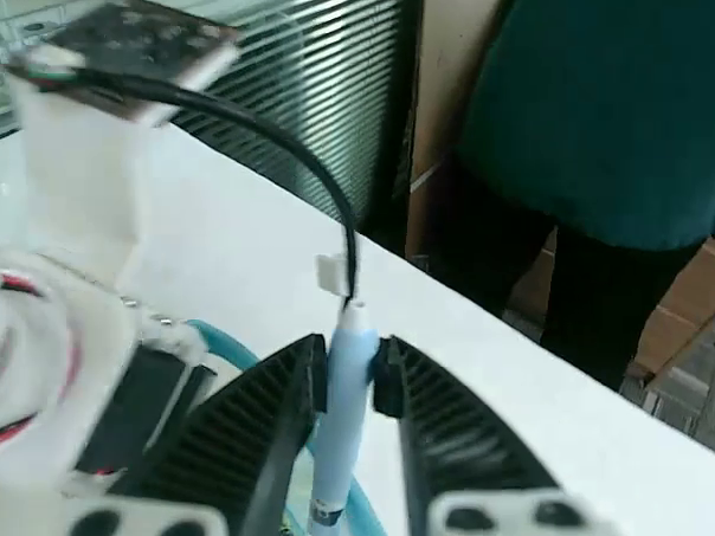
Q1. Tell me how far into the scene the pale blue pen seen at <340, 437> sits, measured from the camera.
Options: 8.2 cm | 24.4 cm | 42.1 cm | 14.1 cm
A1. 14.1 cm

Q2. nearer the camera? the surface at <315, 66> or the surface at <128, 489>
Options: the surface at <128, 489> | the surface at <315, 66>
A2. the surface at <128, 489>

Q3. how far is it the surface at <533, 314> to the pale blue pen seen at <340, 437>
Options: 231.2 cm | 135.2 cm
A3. 135.2 cm

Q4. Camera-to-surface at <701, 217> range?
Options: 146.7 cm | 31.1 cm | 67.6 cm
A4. 67.6 cm

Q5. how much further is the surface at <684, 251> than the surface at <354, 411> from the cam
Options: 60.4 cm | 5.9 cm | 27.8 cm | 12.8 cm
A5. 60.4 cm

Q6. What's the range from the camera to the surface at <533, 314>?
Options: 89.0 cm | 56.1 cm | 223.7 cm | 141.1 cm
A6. 141.1 cm

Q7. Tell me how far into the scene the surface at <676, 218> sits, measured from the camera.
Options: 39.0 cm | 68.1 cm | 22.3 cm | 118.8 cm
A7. 68.1 cm

